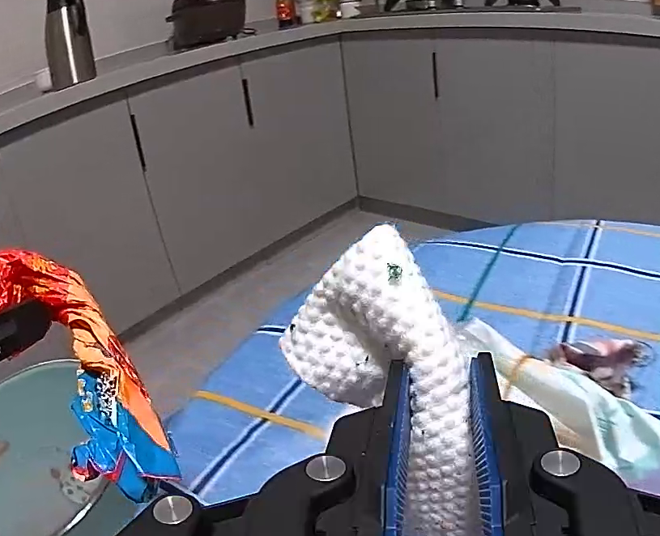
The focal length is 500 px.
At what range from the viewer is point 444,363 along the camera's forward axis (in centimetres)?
11.6

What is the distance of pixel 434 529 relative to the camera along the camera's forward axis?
118 mm

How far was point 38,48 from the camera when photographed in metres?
1.452

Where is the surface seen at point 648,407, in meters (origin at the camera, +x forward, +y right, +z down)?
(0.260, 0.195, 0.092)

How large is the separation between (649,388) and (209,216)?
1435 millimetres

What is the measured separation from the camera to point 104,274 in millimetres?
1338

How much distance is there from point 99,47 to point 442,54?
4.151 ft

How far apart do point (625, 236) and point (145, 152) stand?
1.257 metres

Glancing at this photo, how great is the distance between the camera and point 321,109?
1758 mm

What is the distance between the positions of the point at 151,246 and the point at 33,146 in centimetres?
47.7

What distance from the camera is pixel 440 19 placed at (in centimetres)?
137.8

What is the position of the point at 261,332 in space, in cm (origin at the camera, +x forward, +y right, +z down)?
(39.7, -5.6, 5.1)

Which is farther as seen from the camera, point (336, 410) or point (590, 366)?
point (336, 410)

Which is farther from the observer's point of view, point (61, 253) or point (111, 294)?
point (111, 294)

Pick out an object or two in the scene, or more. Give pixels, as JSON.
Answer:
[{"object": "pale green round bin", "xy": [27, 478]}, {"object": "white knitted foam net sleeve", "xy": [392, 324]}]

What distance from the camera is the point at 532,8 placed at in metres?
1.288

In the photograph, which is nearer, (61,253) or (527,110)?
(61,253)

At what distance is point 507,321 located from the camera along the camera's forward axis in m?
0.354
